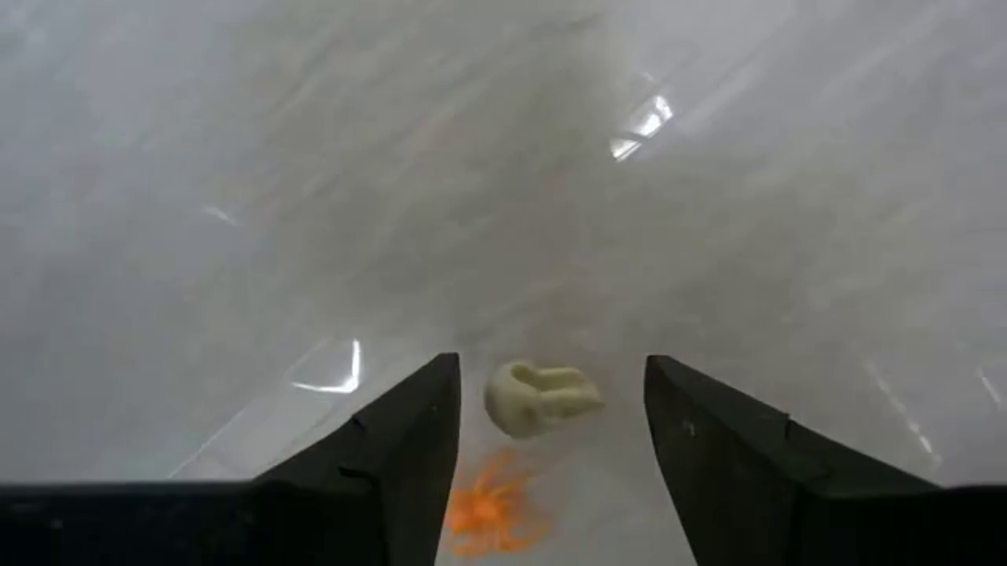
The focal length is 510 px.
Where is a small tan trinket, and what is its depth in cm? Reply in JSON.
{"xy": [540, 398], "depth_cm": 11.4}
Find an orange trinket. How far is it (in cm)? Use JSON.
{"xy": [491, 507], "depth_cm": 13.0}
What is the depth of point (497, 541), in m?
0.134
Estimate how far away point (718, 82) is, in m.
0.097
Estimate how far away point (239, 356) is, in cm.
11.9
